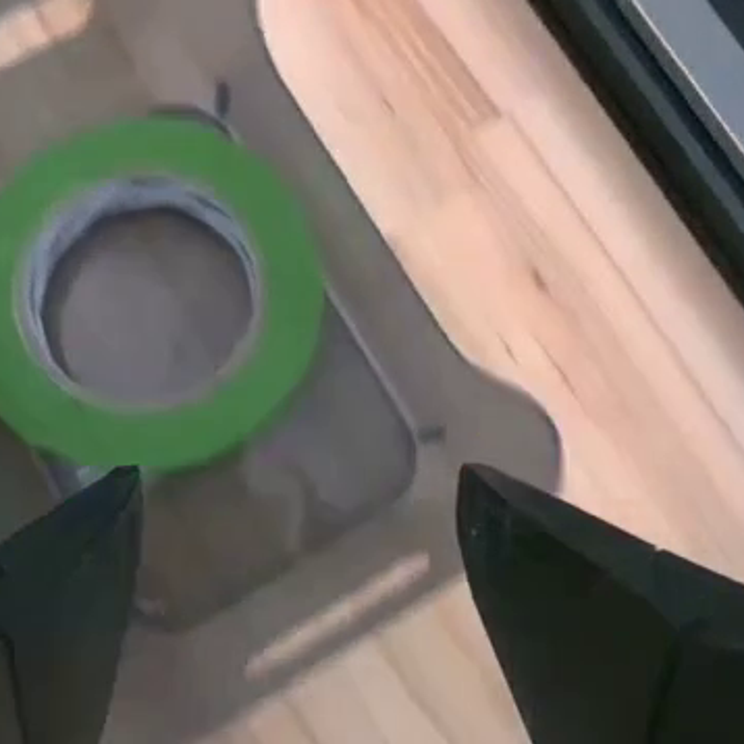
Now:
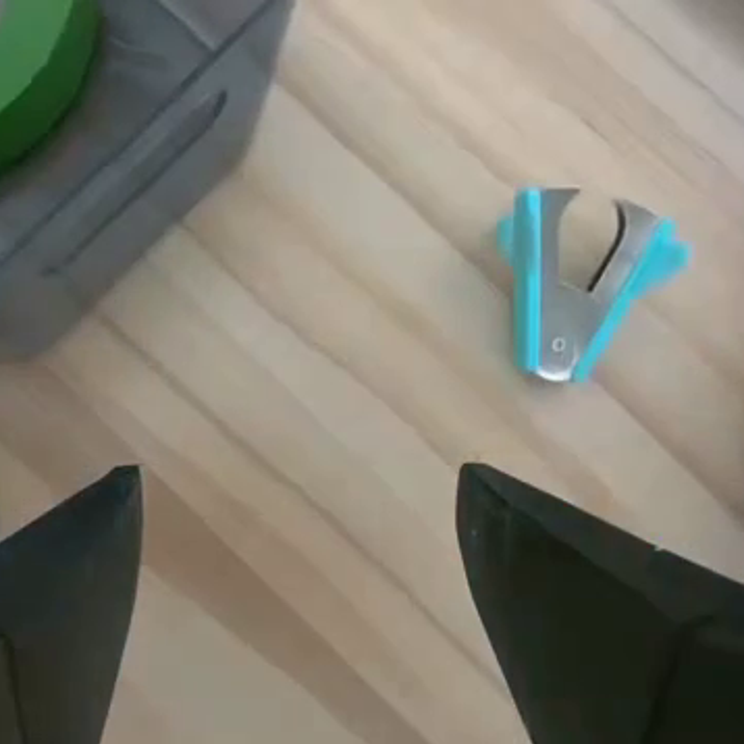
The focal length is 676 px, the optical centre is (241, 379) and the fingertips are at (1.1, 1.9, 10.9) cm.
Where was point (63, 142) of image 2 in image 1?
[241, 453]
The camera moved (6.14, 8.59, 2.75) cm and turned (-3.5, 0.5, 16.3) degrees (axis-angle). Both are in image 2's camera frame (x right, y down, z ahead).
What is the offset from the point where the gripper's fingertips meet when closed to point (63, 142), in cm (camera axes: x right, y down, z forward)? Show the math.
In image 1: (241, 453)
Lens distortion: small
Without the rotation = (241, 453) rotated by (3.5, -0.5, -16.3) degrees = (250, 410)
Shift in y = 410 − 142 = 268 px
Pixels from centre = 410 − 379 = 31 px
Depth = (focal length × move down − pixels from centre × move ahead) ÷ shift = (676 × 8.59 − 31 × 2.75) ÷ 268 = (5806.84 − 85.25) ÷ 268 = 5721.59 ÷ 268 = 21.3 cm
Right of the camera = (x − centre x) × depth ÷ focal length = (63 − 241) × 21.3 ÷ 676 = -5.6 cm
Down from the camera = (y − centre y) × depth ÷ focal length = (142 − 379) × 21.3 ÷ 676 = -7.5 cm
From the fingertips = (right, down, depth) − fingertips = (-5.6, -7.5, 21.3) − (1.1, 1.9, 10.9) = (-6.7, -9.4, 10.4) cm
Between the fingers? no
